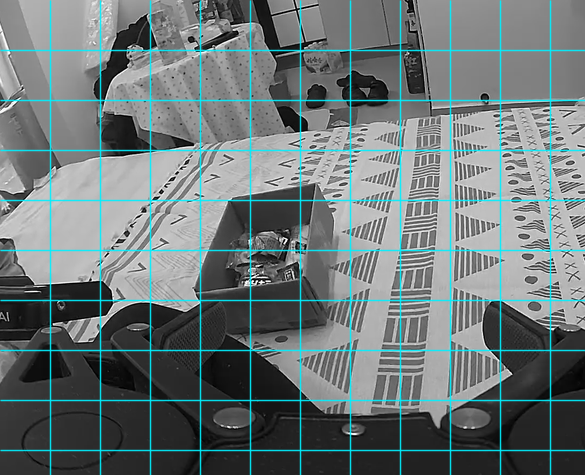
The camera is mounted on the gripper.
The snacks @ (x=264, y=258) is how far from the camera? 0.56 metres
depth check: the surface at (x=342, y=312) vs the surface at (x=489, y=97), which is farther the surface at (x=489, y=97)
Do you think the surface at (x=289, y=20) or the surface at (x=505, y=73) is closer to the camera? the surface at (x=505, y=73)
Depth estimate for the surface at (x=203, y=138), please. 1.18 metres
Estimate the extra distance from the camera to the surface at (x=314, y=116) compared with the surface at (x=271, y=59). 0.87 metres
